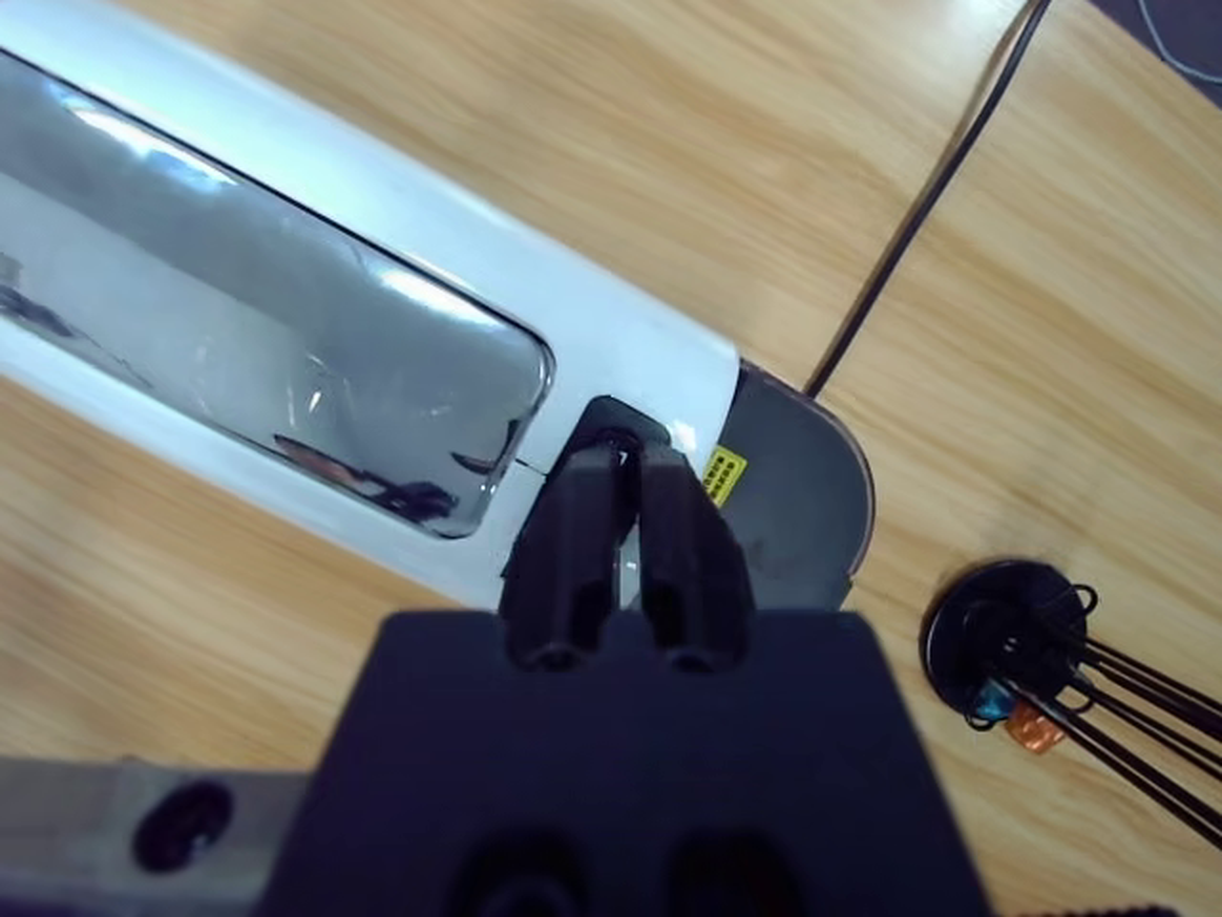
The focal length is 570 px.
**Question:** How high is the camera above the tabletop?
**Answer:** 34.2 centimetres

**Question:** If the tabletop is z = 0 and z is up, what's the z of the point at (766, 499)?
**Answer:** 16.7 centimetres

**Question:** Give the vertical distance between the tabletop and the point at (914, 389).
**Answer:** 0.0 centimetres

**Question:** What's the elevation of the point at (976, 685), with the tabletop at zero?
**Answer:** 2.1 centimetres

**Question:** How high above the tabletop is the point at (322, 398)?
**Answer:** 21.7 centimetres

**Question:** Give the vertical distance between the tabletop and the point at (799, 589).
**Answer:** 16.7 centimetres

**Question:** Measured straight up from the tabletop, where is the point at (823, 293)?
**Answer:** 0.0 centimetres

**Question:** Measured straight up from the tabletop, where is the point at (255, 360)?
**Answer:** 21.7 centimetres

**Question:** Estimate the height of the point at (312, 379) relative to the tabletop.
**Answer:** 21.7 centimetres

